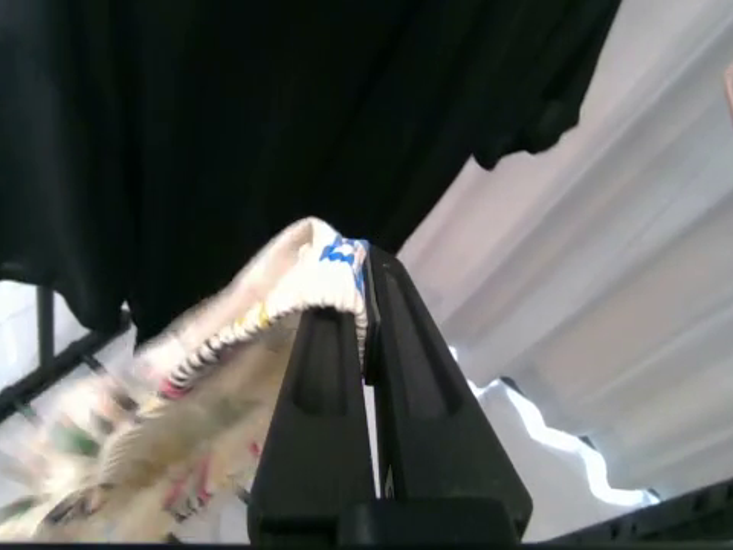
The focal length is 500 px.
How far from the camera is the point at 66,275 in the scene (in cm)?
31.7

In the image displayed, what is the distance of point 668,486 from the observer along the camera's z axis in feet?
4.44

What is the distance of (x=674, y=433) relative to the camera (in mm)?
1261

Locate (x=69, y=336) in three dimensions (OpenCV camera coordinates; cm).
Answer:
(-60.7, 12.7, 95.3)

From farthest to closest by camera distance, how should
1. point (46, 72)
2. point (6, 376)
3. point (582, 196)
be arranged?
point (582, 196), point (6, 376), point (46, 72)

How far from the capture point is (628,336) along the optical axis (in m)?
1.16

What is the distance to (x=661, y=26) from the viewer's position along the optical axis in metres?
0.80

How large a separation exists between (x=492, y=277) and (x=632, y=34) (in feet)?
1.83

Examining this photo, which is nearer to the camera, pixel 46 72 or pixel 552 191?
pixel 46 72

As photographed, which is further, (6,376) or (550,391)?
(550,391)

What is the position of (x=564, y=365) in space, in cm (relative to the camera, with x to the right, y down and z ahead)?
(49.2, 22.7, 129.0)

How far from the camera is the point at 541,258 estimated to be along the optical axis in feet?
3.72

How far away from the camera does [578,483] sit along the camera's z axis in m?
1.33

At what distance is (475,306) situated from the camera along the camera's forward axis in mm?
1272

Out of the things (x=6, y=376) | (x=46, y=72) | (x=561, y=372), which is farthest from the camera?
(x=561, y=372)

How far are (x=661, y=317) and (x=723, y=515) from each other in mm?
796

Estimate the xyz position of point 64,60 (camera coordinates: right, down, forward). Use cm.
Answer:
(-15.1, -10.8, 23.3)

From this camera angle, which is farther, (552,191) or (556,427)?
(556,427)

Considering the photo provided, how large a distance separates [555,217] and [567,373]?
45.2 centimetres

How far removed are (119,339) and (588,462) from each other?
49.12 inches

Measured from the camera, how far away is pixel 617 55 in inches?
33.56

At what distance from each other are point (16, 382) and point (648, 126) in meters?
1.20

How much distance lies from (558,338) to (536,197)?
380 millimetres
